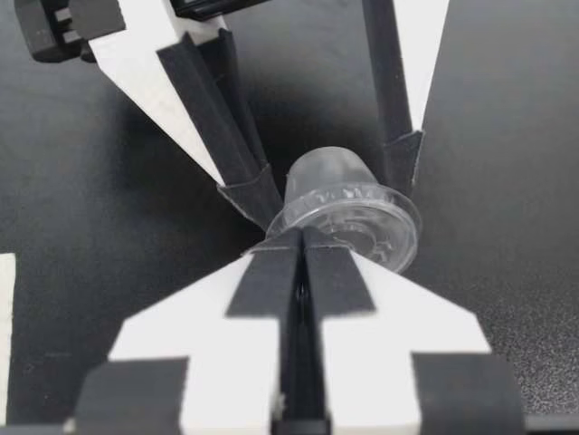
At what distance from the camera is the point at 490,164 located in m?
0.206

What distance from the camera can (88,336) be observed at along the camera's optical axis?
6.88 inches

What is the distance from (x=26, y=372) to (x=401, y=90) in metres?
0.134

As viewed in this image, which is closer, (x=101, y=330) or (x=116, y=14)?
(x=116, y=14)

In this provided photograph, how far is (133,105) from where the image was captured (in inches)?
8.21

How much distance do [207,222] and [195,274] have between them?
1.8 cm

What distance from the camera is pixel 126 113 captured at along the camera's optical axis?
207 millimetres

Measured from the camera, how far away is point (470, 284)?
18.7cm

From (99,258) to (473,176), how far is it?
12.9 cm

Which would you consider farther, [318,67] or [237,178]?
[318,67]

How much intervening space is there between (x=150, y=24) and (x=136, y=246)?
0.267 ft

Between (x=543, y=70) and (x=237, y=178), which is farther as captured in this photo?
(x=543, y=70)

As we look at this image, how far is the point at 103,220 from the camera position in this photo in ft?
0.623

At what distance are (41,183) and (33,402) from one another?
7.1 centimetres

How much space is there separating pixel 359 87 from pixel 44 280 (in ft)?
0.418

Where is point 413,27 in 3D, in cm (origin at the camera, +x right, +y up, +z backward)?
(2.4, 4.2, -13.0)

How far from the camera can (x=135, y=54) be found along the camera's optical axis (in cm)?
13.2

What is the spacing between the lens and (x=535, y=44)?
22.9cm

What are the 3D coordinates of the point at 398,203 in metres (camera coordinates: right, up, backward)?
(0.021, 0.003, -0.134)

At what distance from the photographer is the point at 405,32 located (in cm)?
13.1

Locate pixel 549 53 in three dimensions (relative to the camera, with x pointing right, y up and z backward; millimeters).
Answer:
(96, 64, -228)
